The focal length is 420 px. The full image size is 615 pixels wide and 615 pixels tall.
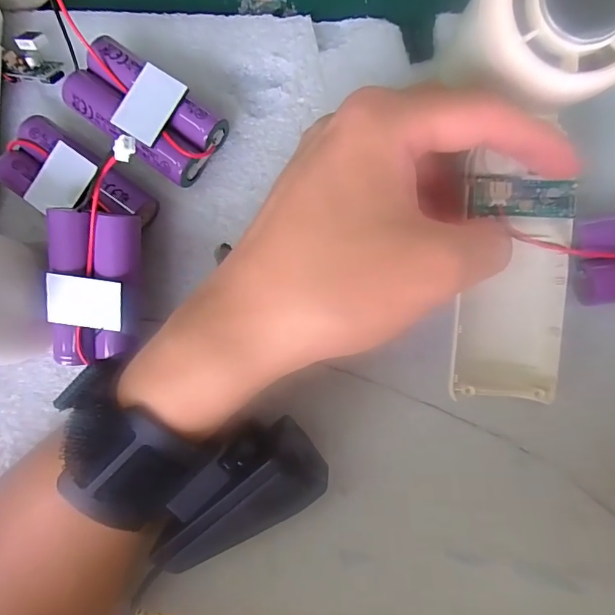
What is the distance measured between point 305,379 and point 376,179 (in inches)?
3.68

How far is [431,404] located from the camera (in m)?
0.183

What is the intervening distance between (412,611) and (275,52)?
0.840 ft

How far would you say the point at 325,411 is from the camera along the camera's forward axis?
0.183 meters

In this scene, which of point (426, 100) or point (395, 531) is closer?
point (426, 100)

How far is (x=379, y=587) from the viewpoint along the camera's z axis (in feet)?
0.596

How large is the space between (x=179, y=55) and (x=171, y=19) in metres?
0.018

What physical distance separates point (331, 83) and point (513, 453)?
0.183 meters

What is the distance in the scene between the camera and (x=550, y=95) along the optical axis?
0.455ft

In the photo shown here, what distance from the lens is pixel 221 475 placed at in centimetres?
15.0

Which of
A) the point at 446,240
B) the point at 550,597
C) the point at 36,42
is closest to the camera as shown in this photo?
the point at 446,240

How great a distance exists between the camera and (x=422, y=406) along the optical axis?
18.4 cm

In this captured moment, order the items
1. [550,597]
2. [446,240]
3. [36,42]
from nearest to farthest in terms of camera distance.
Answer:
1. [446,240]
2. [550,597]
3. [36,42]

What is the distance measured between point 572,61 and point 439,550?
0.191 meters

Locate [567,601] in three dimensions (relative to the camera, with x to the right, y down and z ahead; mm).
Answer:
(106, 120, 171)

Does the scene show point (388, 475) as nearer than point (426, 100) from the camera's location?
No

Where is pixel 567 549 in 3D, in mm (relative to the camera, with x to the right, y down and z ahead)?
(108, 100, 173)

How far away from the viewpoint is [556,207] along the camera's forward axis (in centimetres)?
16.0

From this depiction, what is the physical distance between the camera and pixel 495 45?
13.7 cm

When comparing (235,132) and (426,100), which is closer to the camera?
(426,100)

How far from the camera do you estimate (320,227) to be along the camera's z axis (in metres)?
0.117

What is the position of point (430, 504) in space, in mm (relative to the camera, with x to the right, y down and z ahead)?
(53, 85, 182)
